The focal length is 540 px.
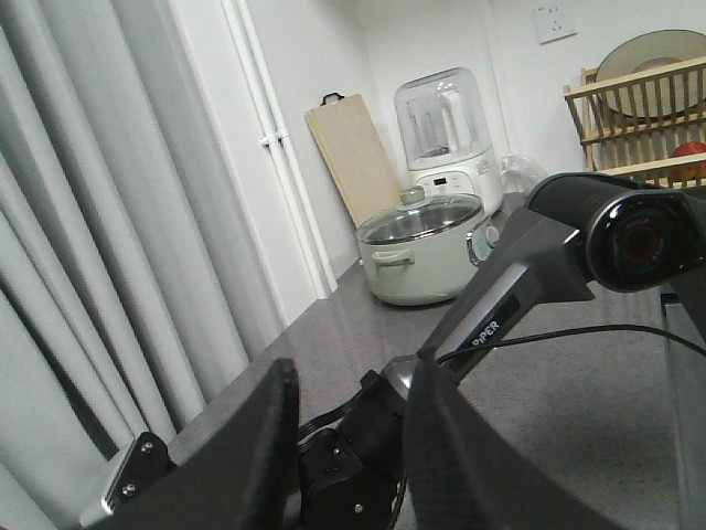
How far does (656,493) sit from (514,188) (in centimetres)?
100.9

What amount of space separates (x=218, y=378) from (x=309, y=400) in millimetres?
197

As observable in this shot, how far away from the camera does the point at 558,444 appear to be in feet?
1.784

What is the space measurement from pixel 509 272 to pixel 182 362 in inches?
23.39

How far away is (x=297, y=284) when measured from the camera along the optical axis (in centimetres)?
106.5

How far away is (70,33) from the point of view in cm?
75.5

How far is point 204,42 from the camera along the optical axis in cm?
95.3

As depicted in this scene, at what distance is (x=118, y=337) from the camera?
72.9 centimetres

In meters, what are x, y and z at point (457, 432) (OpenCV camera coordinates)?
(0.015, 0.028, 0.080)

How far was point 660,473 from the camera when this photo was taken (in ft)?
1.559

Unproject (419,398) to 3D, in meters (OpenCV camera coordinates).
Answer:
(0.012, 0.029, 0.099)

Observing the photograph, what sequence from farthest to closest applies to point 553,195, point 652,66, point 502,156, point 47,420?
point 502,156 → point 652,66 → point 47,420 → point 553,195

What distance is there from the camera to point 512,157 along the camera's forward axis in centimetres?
137.7

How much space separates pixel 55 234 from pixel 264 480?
2.321ft

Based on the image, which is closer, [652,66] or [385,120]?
[652,66]

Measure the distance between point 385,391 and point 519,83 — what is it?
1.175 meters

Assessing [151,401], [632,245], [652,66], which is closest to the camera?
[632,245]

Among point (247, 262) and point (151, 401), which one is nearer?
point (151, 401)

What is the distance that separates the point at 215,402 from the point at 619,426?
0.560 m

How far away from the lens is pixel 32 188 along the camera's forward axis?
2.187 ft

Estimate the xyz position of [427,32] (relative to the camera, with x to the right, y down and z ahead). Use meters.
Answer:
(0.191, -0.540, 1.411)

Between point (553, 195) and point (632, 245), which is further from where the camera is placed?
point (553, 195)

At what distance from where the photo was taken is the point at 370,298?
1029mm
